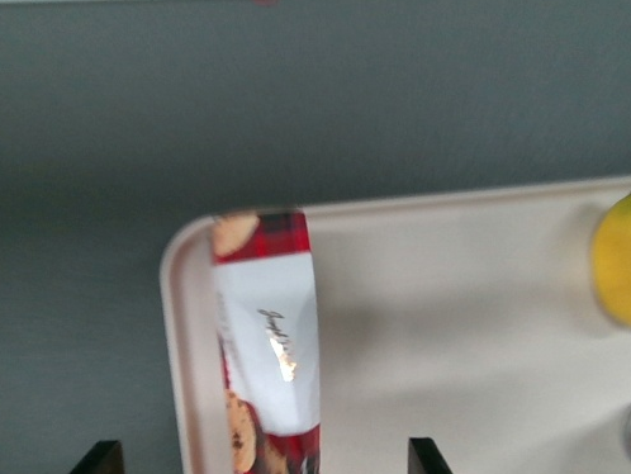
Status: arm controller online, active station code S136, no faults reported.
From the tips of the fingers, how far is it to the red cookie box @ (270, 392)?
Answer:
39 mm
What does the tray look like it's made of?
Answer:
The tray looks like it's made of smooth, light-coloured plastic.
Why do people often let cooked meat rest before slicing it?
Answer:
Resting helps the meat keep more of its juices when it's cut.
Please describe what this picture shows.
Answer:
A pale tray on a dark grey surface holds a red and white packet with cookies pictured on it, with part of a rounded yellow object at the right and two dark gripper tips at the bottom edge.
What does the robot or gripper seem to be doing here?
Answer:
It seems to be reaching over a tray, perhaps to pick up the packet lying in it.
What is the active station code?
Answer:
It's S136.
